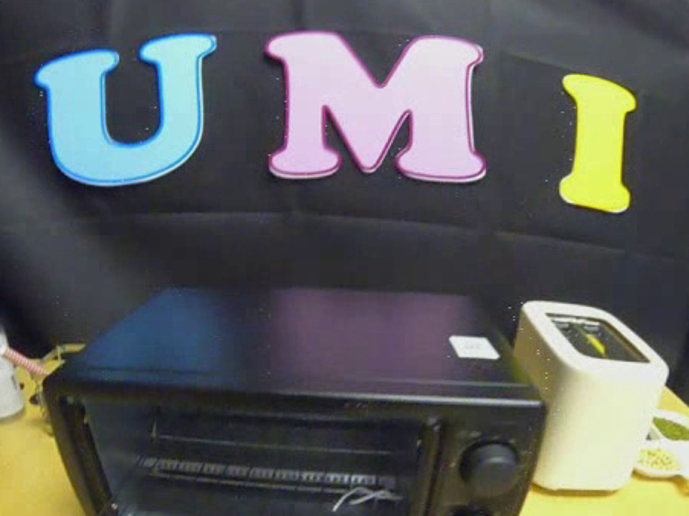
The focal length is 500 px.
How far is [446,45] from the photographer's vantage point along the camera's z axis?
31.54 inches

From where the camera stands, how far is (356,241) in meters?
0.854

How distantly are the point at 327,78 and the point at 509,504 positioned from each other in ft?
2.483

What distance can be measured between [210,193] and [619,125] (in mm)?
777

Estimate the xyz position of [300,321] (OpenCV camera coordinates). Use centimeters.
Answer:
(-3.6, 5.9, 40.2)

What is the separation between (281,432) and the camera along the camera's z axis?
1.442ft

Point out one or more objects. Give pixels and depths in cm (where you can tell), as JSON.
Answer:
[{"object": "toaster oven", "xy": [295, 429]}, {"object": "white toaster", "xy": [591, 394], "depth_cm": 40.6}]

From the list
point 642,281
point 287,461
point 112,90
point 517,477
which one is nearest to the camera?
point 517,477

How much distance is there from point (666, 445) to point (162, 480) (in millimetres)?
574

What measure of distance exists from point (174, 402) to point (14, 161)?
0.755 m

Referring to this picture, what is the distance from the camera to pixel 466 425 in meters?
0.273

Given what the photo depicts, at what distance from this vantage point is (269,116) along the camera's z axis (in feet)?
2.655

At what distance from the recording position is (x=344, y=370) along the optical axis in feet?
1.009

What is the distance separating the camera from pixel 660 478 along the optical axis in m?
0.428

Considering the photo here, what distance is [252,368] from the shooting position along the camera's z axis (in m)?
0.307

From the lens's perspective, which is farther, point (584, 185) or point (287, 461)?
point (584, 185)

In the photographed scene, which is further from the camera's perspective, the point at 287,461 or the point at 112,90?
the point at 112,90

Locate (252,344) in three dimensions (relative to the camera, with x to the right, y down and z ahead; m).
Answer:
(-0.065, 0.070, 0.349)
